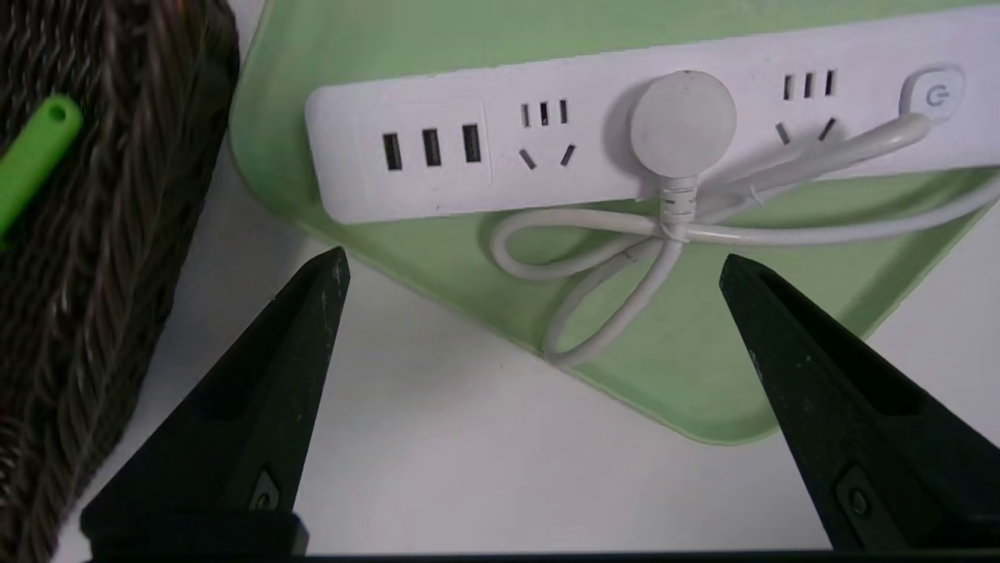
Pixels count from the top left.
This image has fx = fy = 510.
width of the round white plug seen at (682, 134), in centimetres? Probably around 3.1 centimetres.
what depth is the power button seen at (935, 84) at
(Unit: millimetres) Maybe 153 millimetres.
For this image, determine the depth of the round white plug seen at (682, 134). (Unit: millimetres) The depth is 152 millimetres.
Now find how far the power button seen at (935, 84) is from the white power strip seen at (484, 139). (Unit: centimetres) Around 14.1 centimetres.
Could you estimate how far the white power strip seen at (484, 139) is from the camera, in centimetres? Its depth is about 17.1 centimetres.
